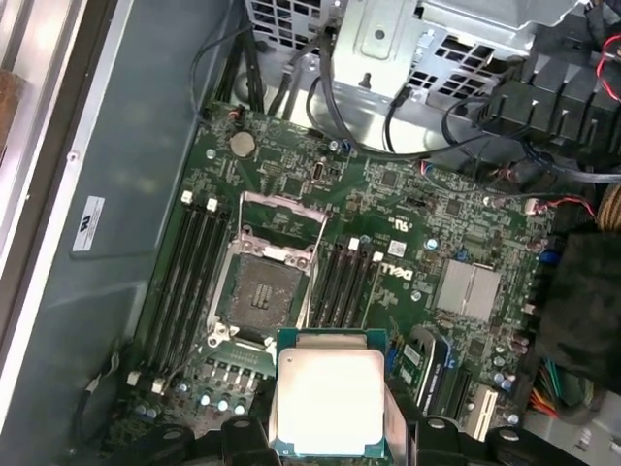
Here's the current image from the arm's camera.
open socket visible = yes
motherboard pixel = (388,194)
